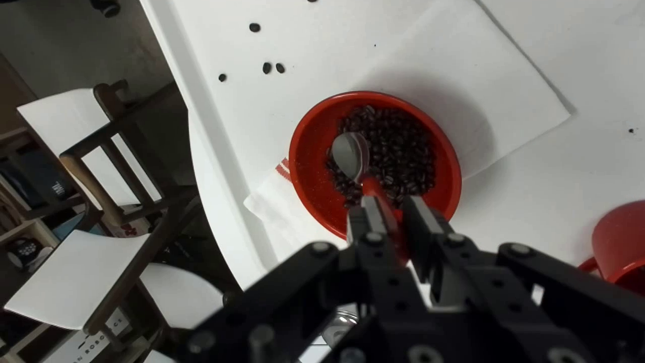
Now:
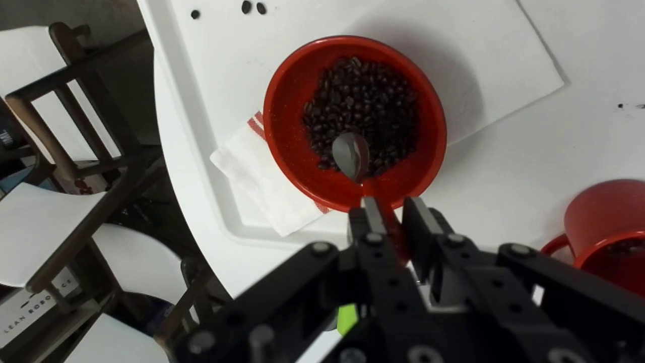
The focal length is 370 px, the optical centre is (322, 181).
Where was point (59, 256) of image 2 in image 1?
[111, 298]
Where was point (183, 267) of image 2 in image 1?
[224, 301]
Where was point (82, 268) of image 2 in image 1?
[132, 307]
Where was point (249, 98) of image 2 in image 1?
[275, 146]
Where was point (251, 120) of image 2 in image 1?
[278, 166]
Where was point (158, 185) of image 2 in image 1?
[195, 221]
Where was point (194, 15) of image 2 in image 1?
[222, 78]
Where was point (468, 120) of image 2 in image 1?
[482, 154]
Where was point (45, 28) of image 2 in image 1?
[90, 90]
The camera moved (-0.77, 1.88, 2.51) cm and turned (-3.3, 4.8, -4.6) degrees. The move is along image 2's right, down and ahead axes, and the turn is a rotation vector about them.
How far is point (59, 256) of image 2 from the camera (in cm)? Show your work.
In image 1: (111, 298)
Lens distortion: small
Corrected for the turn = (111, 298) rotated by (3.3, -4.8, 4.6) degrees = (63, 262)
Parallax in y = 262 − 256 = 6 px, too small to triangulate
Depth by eye ≈ 90.7 cm
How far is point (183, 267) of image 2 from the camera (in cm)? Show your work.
In image 1: (224, 301)
Lens distortion: small
Corrected for the turn = (224, 301) rotated by (3.3, -4.8, 4.6) degrees = (183, 271)
Parallax in y = 271 − 267 = 4 px, too small to triangulate
Depth by eye ≈ 126.6 cm
